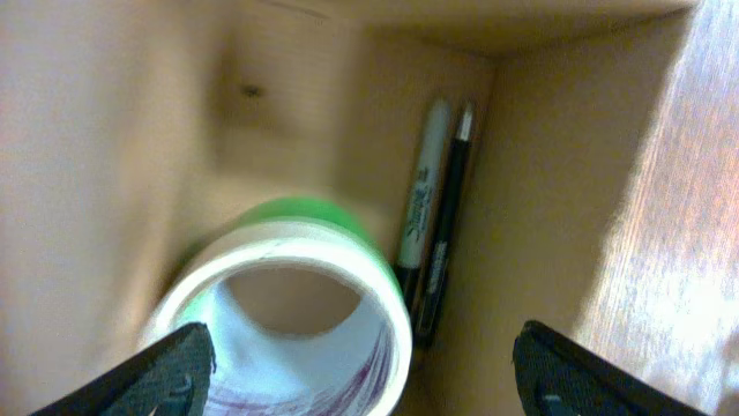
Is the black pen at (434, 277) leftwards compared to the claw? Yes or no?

no

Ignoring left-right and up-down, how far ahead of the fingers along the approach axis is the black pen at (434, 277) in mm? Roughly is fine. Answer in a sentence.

The forward distance from the fingertips along the gripper's pointing direction to the black pen at (434, 277) is 100 millimeters.

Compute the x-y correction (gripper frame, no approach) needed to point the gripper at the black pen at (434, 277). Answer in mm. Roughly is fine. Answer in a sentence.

The in-plane displacement from the gripper axis to the black pen at (434, 277) amounts to 36 millimeters right and 54 millimeters down.

